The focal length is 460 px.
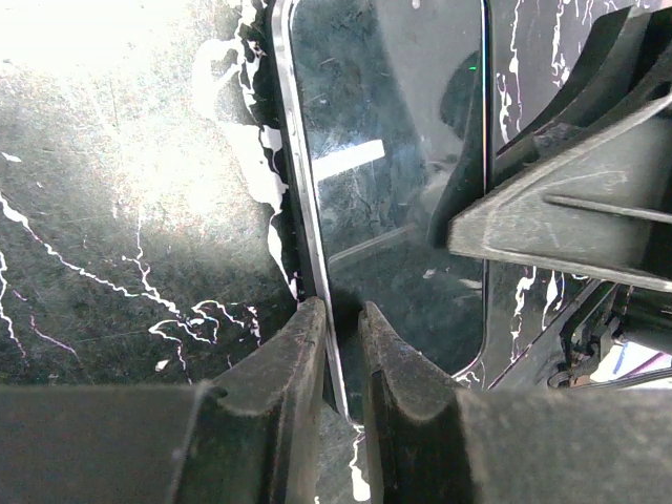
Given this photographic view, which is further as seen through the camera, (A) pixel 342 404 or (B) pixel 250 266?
(A) pixel 342 404

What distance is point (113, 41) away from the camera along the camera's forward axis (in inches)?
4.14

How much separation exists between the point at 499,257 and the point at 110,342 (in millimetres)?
123

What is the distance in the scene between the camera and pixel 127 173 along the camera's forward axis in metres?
0.11

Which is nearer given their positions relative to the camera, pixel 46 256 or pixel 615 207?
pixel 46 256

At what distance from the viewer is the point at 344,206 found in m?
0.14

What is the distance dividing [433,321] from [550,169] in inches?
2.82

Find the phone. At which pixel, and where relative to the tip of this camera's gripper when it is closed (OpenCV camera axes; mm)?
(382,156), offset (13, -49, -6)

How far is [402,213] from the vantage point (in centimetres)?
15.4

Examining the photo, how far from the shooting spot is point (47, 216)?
0.345ft

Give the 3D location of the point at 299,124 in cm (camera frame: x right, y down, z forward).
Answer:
(-1.0, -3.6, 12.9)

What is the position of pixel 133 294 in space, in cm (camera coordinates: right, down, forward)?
(-5.4, 1.1, 12.2)

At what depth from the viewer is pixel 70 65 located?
3.99 inches

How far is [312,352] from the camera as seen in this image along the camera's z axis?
0.334 feet

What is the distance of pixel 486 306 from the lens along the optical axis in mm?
206

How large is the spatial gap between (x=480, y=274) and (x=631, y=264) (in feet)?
0.19

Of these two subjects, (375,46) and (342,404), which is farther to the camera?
(342,404)

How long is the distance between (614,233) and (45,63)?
0.17 meters
